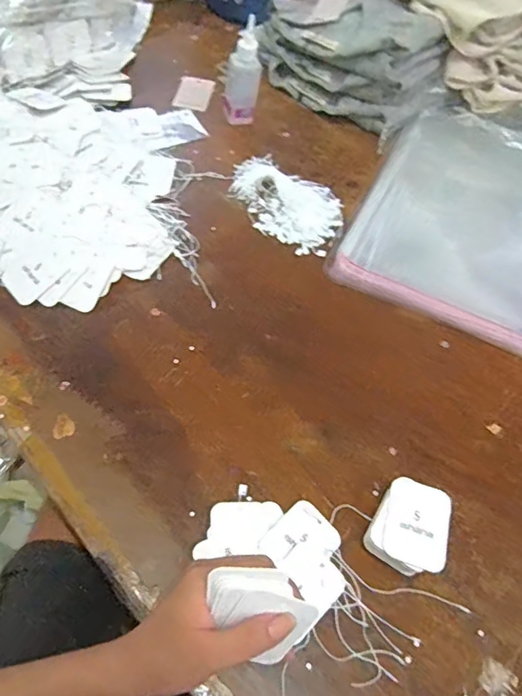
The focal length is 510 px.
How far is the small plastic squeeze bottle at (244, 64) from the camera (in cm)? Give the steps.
Endpoints: (253, 15), (234, 125)
True size: about 15.0 cm
Size in pixels = sqrt((253 - 234)^2 + (125 - 15)^2) = 112 px
Depth = focal length * true size / size in pixels = 510 * 15.0 / 112 = 68.3 cm
